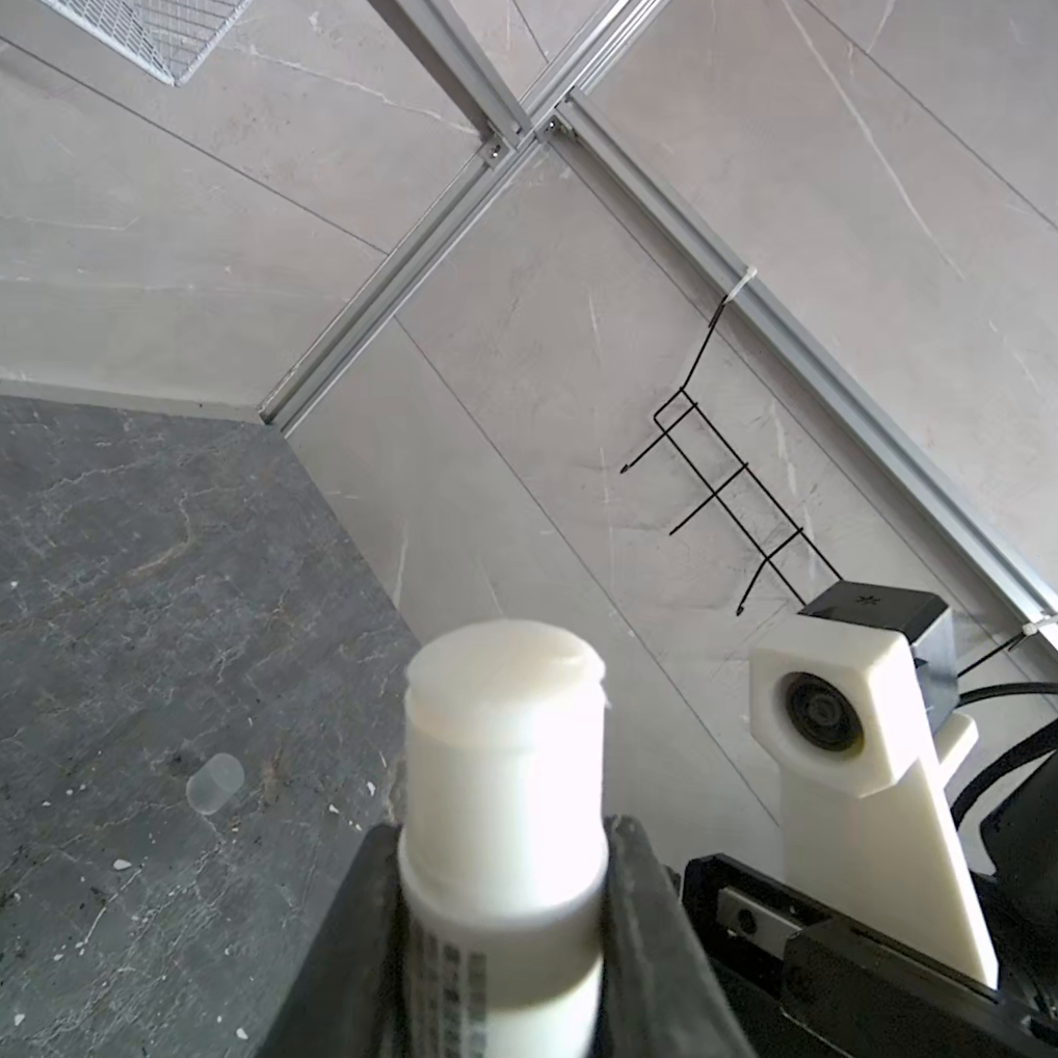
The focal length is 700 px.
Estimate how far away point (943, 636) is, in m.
0.16
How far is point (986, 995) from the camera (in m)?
0.15
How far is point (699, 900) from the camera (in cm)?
20.2
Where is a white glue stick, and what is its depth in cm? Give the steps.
Position in the image: (503, 850)
Endpoints: (400, 875), (604, 875)
Apparent size = 604 - 400 = 204 px
Actual size: about 2.2 cm
Depth = focal length * actual size / apparent size = 700 * 2.2 / 204 = 7.5 cm
